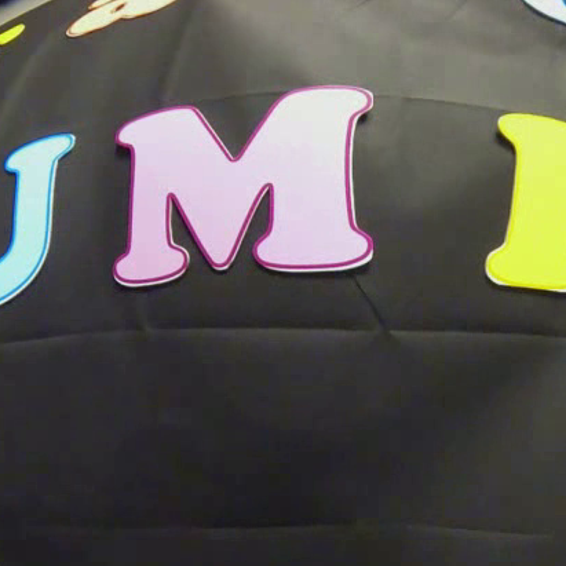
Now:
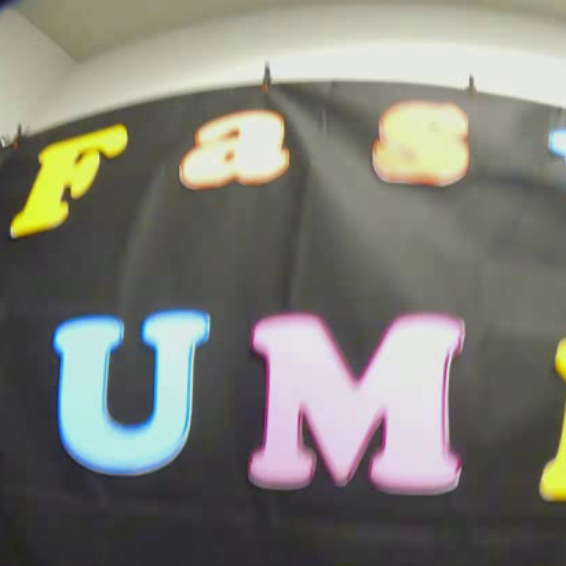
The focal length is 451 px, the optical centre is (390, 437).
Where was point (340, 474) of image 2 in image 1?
[220, 258]
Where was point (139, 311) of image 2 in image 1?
[6, 150]
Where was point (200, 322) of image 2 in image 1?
[64, 141]
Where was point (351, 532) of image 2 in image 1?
[244, 338]
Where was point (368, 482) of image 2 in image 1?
[254, 263]
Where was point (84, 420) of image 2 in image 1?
out of view
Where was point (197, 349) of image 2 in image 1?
[59, 163]
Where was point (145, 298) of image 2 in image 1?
[13, 137]
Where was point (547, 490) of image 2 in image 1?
[494, 275]
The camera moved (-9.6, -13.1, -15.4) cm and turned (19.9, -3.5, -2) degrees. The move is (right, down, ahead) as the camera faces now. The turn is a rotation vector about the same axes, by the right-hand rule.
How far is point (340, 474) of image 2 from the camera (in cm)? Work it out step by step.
Same point in image 1: (220, 258)
Lens distortion: too large to triangulate
Depth ≈ 73.2 cm
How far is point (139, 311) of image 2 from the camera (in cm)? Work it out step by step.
Same point in image 1: (6, 150)
Lens distortion: too large to triangulate
Depth ≈ 66.8 cm
